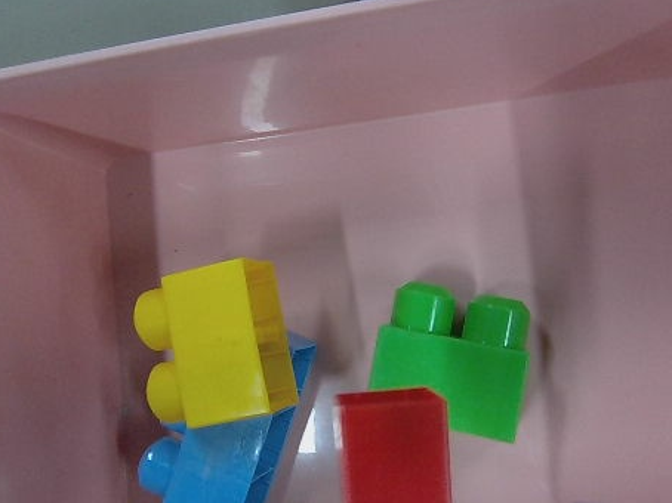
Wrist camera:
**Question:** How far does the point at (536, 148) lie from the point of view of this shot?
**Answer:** Roughly 30.5 centimeters.

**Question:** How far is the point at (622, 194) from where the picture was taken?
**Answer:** Looks like 29.4 centimeters.

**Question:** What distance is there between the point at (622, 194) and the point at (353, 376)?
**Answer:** ~14.7 centimeters

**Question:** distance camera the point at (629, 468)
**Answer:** Its depth is about 28.7 centimeters.

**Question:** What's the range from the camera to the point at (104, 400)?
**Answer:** Estimated at 34.0 centimeters.

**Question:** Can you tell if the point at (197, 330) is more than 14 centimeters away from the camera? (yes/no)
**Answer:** Yes.

